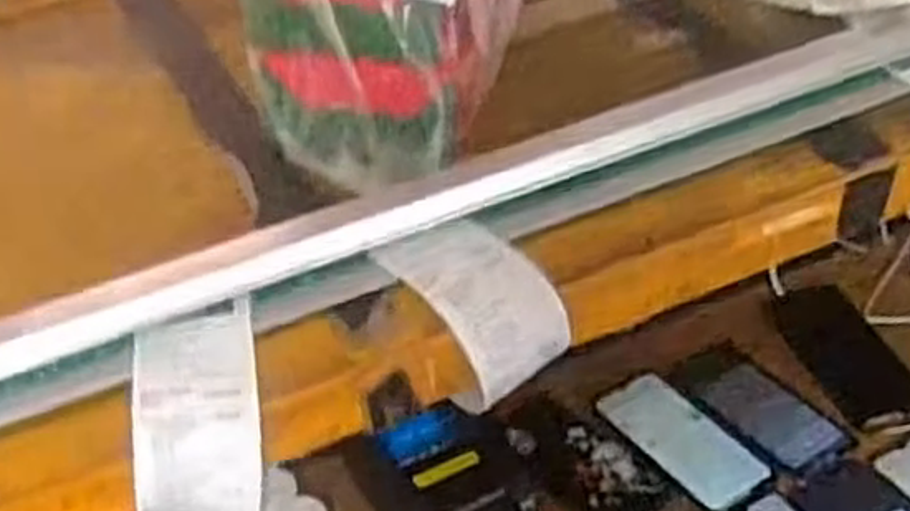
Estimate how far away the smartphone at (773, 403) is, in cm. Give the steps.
Edge pixels: (689, 357), (830, 463)
Physical size across the view ≈ 15.6 cm
Size in pixels = √((830 − 689)² + (463 − 357)²) = 176 px
Focal length ≈ 1140 px
Depth = focal length × physical size / size in pixels = 1140 × 15.6 / 176 = 101.0 cm
